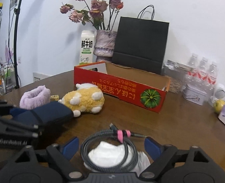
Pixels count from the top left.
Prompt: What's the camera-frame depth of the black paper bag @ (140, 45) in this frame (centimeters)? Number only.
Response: 55.7

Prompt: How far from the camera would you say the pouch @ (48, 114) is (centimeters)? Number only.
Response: 19.5

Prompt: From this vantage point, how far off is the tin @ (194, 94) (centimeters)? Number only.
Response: 47.5

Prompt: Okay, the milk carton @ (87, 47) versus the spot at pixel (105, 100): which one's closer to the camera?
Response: spot at pixel (105, 100)

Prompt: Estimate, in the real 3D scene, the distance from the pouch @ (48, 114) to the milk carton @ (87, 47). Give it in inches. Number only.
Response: 20.1

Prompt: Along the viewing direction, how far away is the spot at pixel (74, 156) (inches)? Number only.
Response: 6.8

